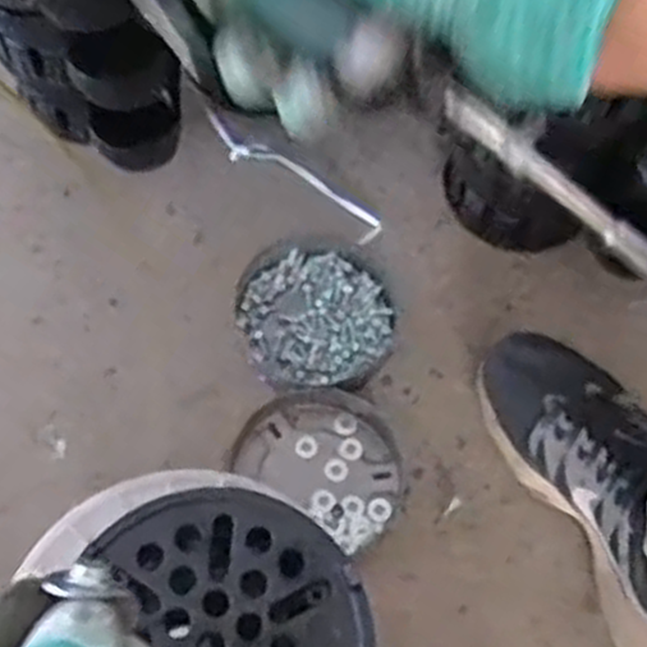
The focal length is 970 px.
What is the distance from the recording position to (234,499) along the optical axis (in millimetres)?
442

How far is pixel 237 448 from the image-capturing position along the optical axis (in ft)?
2.502

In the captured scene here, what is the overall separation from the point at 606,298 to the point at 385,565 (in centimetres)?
29.7

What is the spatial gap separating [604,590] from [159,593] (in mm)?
412

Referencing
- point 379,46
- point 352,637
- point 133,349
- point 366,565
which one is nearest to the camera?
point 379,46

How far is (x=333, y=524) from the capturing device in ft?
2.436

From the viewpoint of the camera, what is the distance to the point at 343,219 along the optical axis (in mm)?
848

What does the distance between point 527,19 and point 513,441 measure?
0.516 meters

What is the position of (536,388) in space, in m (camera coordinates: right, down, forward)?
(0.161, 0.049, 0.741)

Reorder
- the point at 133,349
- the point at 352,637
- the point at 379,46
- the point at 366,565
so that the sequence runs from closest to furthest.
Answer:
the point at 379,46
the point at 352,637
the point at 366,565
the point at 133,349

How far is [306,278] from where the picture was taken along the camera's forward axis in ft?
2.701

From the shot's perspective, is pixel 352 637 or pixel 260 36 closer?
pixel 260 36

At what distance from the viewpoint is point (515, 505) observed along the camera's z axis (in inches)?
30.02

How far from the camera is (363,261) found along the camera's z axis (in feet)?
2.727

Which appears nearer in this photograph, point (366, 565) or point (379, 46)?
point (379, 46)

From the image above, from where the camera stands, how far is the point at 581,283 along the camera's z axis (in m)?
0.833

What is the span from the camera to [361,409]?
2.540 feet

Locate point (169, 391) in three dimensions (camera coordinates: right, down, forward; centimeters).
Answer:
(-12.5, 5.5, 78.9)

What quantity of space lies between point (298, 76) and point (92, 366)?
0.548 m

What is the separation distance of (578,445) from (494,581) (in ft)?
0.405

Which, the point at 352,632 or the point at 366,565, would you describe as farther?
the point at 366,565

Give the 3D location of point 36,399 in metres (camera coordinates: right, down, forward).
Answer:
(-0.230, 0.061, 0.779)

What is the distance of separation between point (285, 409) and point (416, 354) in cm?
11.9
